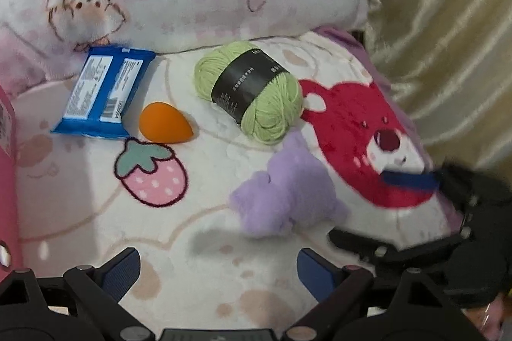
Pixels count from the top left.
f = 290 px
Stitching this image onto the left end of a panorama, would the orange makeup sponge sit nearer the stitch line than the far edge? no
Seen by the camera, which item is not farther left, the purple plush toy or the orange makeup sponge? the purple plush toy
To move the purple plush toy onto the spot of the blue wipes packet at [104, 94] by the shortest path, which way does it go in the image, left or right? left
